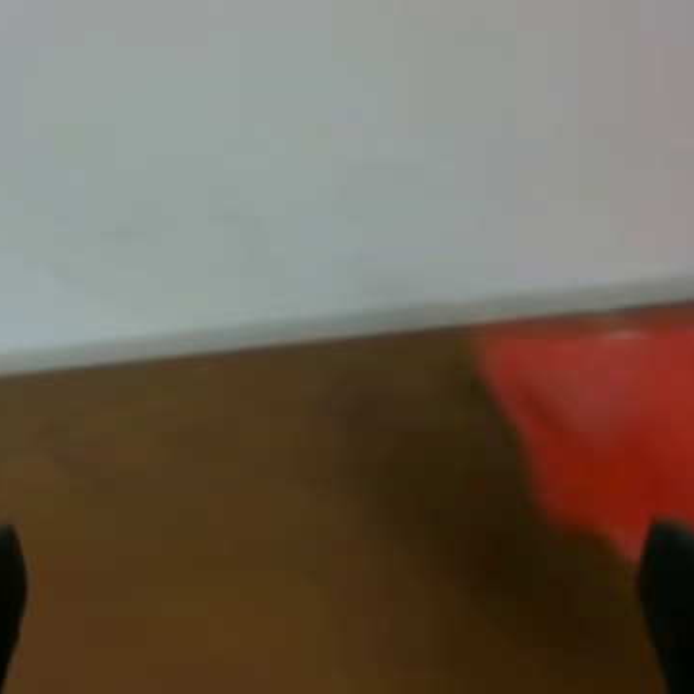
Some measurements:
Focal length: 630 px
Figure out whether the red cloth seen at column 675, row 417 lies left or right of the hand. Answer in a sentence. Measured against the claw, the red cloth seen at column 675, row 417 lies right.
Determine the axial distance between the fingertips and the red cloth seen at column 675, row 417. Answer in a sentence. Along the tool axis, the red cloth seen at column 675, row 417 sits beyond the tool tip by 32.3 centimeters.
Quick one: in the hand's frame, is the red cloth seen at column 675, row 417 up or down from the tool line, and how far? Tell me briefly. Move the gripper 16.7 centimeters down.
